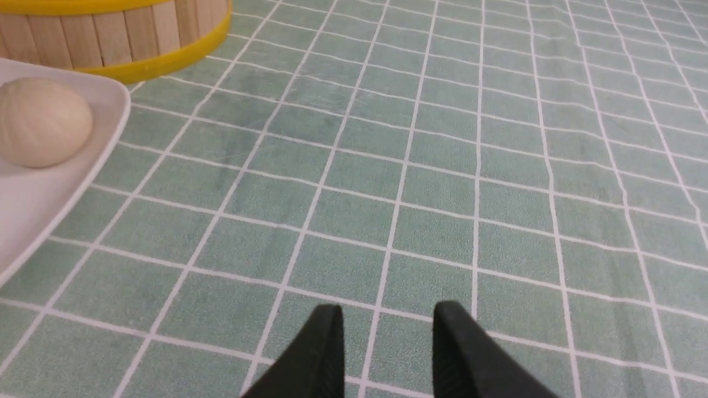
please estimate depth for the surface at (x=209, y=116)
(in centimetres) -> 36.1 centimetres
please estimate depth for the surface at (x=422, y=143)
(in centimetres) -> 36.8 centimetres
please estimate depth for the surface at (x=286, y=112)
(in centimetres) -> 37.5 centimetres
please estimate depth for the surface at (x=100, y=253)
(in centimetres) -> 26.8 centimetres
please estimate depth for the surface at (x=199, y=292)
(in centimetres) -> 25.8 centimetres
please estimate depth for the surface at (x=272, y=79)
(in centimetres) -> 40.4 centimetres
